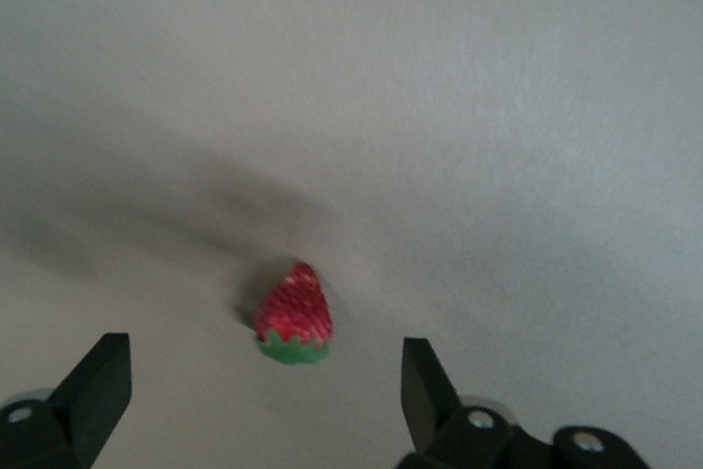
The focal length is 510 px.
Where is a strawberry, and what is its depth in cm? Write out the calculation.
Pixel: (292, 322)
Opposite edges: (288, 272), (297, 363)
Span in pixels = sqrt((297 - 288)**2 + (363 - 272)**2) = 91 px
Physical span ~ 3.3 cm
Distance = focal length * physical span / span in pixels = 510 * 3.3 / 91 = 18.5 cm
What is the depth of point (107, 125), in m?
0.18
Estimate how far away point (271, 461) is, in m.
0.22
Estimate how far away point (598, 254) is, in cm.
20.0
